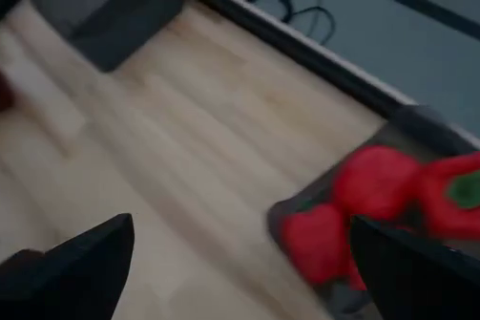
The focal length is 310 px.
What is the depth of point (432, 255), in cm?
7.4
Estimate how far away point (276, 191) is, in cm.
37.3
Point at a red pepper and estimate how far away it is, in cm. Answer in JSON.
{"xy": [468, 185], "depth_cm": 22.9}
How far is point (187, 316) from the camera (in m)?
0.349
